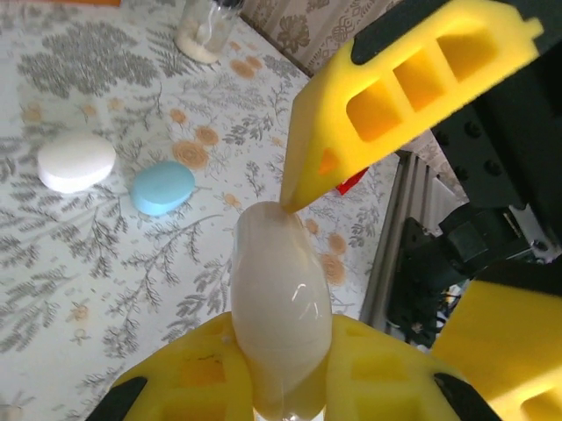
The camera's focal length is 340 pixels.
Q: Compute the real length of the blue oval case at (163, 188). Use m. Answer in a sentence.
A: The physical length of the blue oval case at (163, 188) comes to roughly 0.060 m.
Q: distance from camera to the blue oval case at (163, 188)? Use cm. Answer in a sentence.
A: Relative to the camera, the blue oval case at (163, 188) sits at a depth of 29.9 cm.
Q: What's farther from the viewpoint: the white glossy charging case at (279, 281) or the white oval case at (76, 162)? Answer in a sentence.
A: Given the white glossy charging case at (279, 281) and the white oval case at (76, 162), the farther one from the lens is the white oval case.
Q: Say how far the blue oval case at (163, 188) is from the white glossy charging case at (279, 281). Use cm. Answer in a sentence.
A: The actual distance between the blue oval case at (163, 188) and the white glossy charging case at (279, 281) is close to 25.6 cm.
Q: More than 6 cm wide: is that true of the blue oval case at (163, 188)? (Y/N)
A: N.
